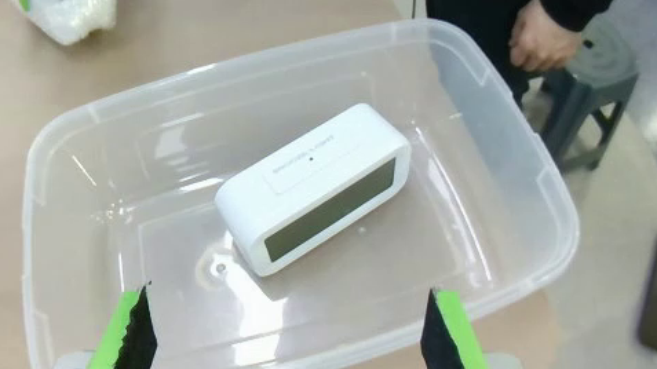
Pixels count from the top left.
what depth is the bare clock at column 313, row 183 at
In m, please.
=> Around 0.320 meters.
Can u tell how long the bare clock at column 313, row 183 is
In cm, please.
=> Around 13.2 centimeters.
